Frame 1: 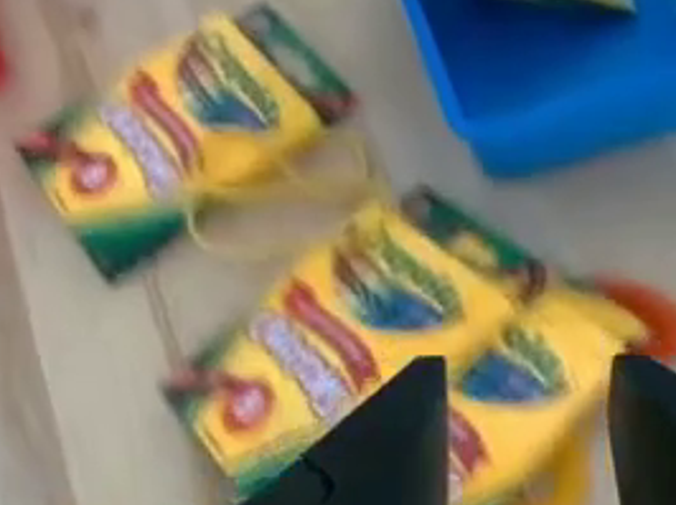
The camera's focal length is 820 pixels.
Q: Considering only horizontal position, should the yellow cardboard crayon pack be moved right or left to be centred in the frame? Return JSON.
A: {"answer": "right"}
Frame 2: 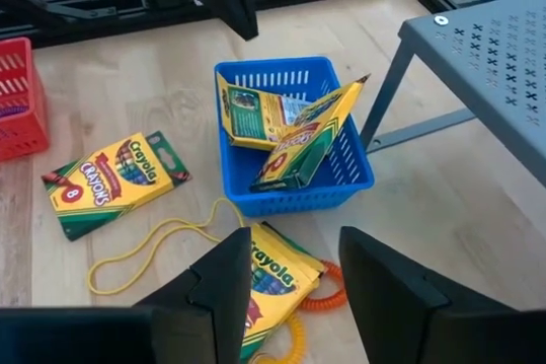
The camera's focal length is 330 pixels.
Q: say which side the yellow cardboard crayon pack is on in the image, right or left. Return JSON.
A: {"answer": "left"}
